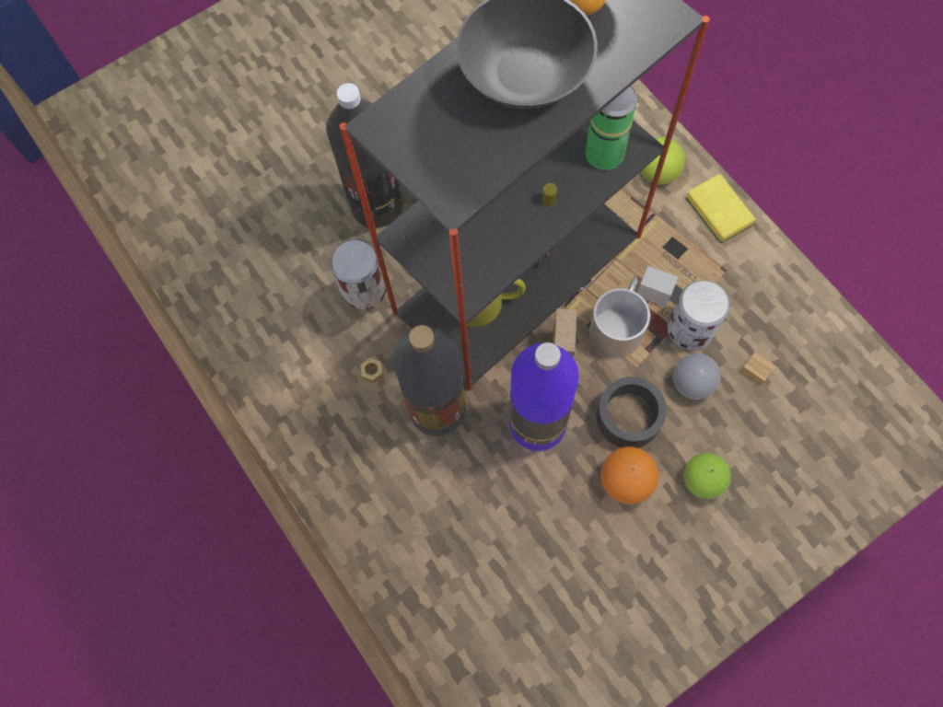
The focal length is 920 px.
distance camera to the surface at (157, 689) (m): 1.90
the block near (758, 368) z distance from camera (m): 1.41
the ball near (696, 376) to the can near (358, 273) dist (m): 0.53
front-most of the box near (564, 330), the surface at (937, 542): box near (564, 330)
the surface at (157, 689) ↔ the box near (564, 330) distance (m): 1.20
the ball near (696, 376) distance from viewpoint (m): 1.36
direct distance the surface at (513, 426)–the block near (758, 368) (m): 0.39
